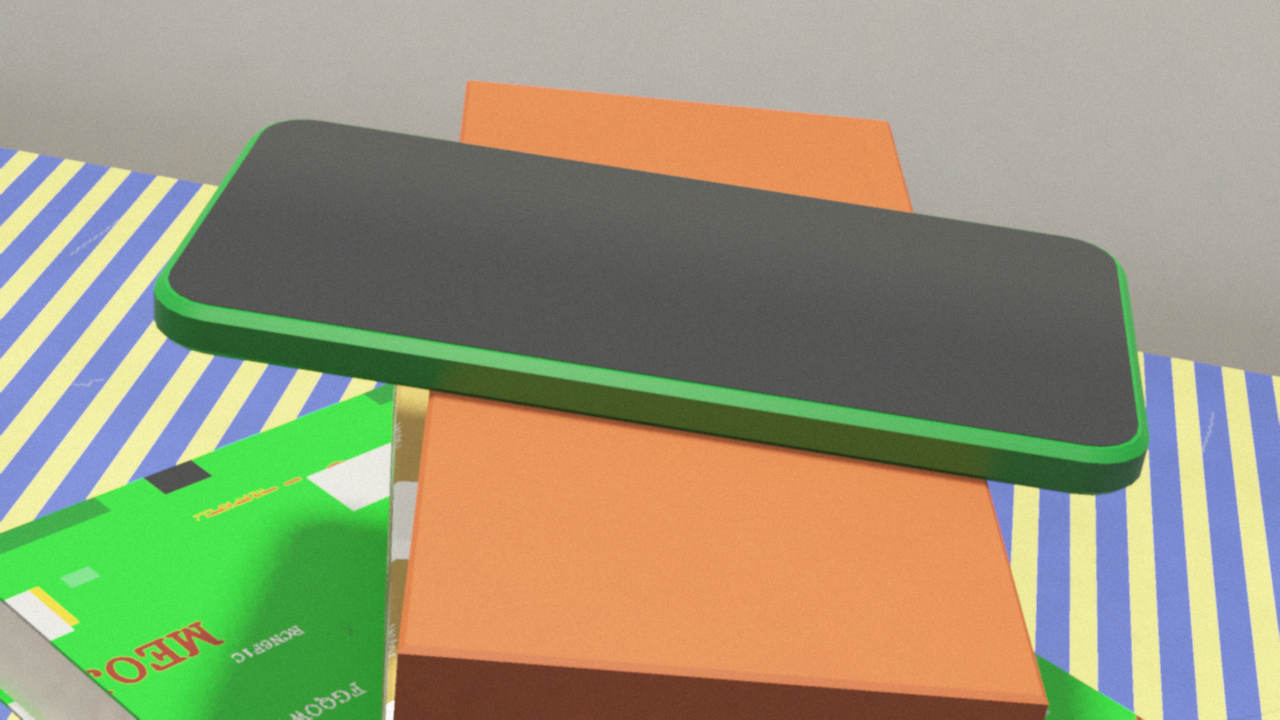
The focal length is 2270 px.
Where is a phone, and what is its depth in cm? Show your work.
Location: (667, 304)
Endpoints: (193, 224), (1140, 376)
Apparent span = √((1140 − 193)² + (376 − 224)²) = 959 px
Real span ≈ 14.6 cm
Depth = focal length × real span / apparent span = 2270 × 14.6 / 959 = 34.6 cm
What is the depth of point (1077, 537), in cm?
59.9
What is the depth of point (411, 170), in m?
0.375
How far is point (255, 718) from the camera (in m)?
0.382
